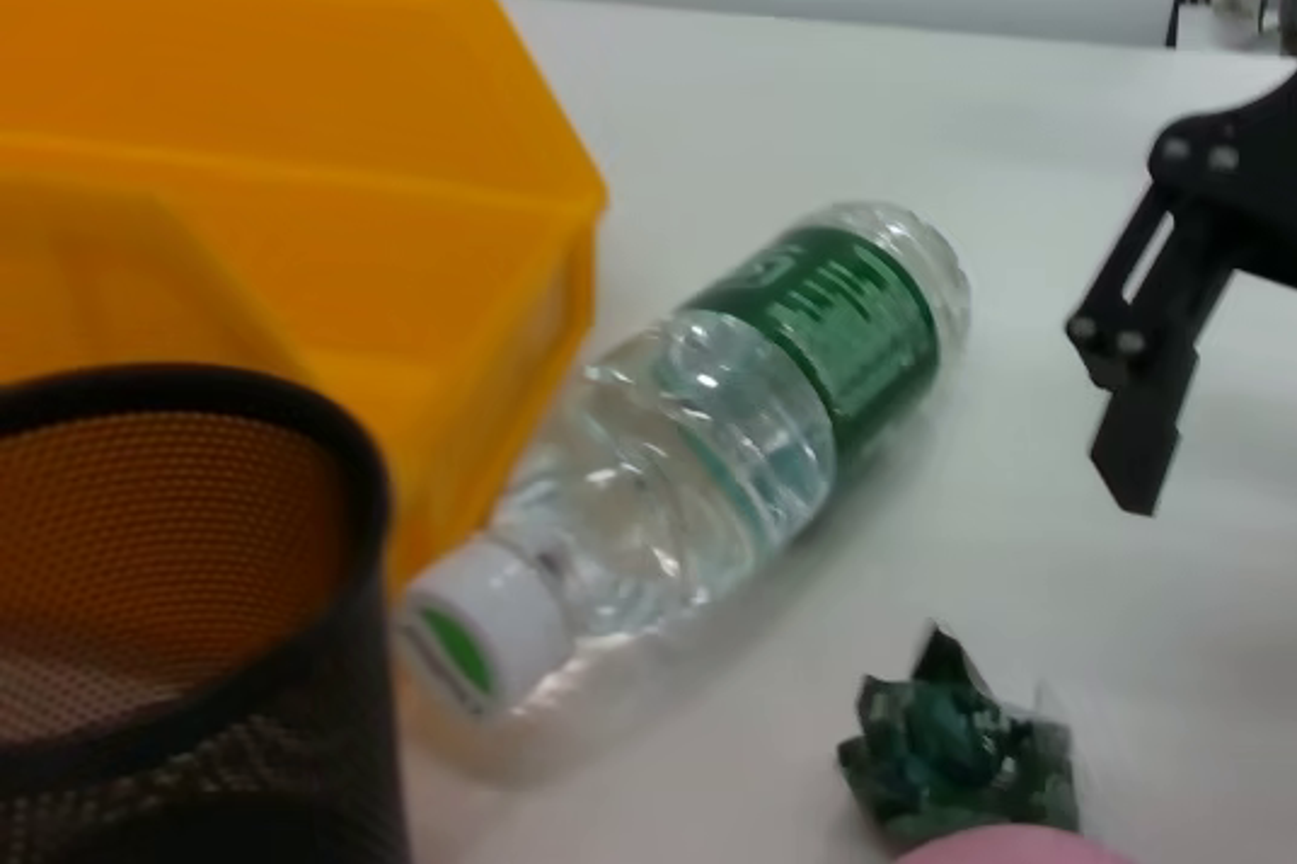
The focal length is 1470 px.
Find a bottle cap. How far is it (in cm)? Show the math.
Position in the image: (480, 632)
Edges: (421, 683), (540, 576)
Size in pixels = sqrt((540 - 421)^2 + (683 - 576)^2) = 160 px
Physical size ≈ 3.1 cm
Depth = focal length * physical size / size in pixels = 1470 * 3.1 / 160 = 28.5 cm
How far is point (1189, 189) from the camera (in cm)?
28.9
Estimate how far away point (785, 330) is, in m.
0.343
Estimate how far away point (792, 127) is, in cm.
58.1
